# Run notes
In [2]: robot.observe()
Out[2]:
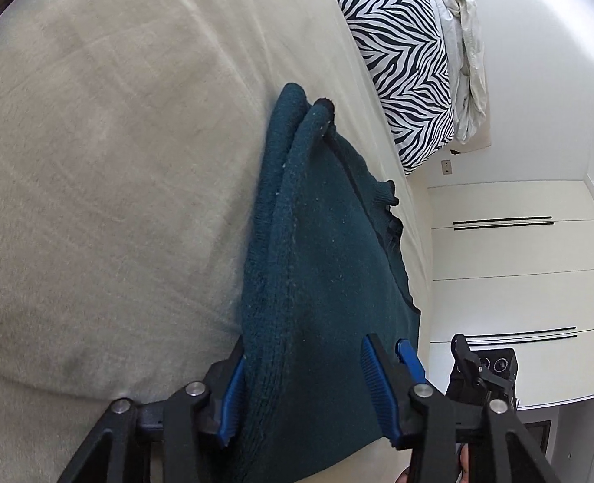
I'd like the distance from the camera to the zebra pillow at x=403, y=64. Roughly 20.4 inches
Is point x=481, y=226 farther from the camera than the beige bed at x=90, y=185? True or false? True
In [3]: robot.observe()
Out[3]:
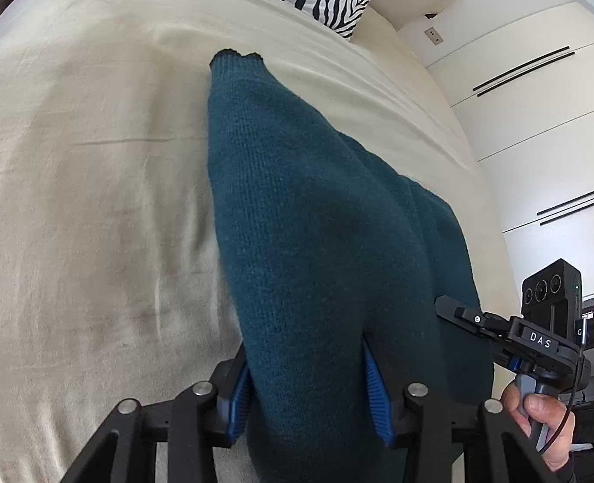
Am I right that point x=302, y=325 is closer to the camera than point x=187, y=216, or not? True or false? True
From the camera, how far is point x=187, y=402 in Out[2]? Roughly 2.5 inches
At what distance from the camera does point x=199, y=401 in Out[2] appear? Roughly 2.5 inches
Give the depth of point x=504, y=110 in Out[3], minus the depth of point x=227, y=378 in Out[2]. 44.5 inches
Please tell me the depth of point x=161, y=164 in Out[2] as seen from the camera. Roughly 3.2 inches
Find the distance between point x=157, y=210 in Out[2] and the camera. Roughly 3.1 inches
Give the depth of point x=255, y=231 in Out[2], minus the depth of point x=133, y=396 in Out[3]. 1.7 inches
